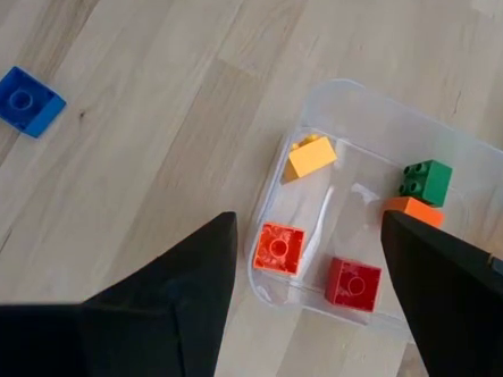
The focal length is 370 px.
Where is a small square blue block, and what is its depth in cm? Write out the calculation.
Location: (21, 99)
Edge pixels: (10, 122), (38, 81)
Apparent span = √((38 - 10)² + (122 - 81)²) = 50 px
Physical span ≈ 3.1 cm
Distance from the camera = focal length · physical span / apparent span = 370 · 3.1 / 50 = 22.9 cm
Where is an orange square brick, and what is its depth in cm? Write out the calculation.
Location: (278, 252)
Edge pixels: (274, 270), (284, 226)
Apparent span = √((284 - 274)² + (270 - 226)²) = 45 px
Physical span ≈ 3.1 cm
Distance from the camera = focal length · physical span / apparent span = 370 · 3.1 / 45 = 25.5 cm
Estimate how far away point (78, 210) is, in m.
0.26
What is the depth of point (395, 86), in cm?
32.2
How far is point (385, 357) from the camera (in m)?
0.29
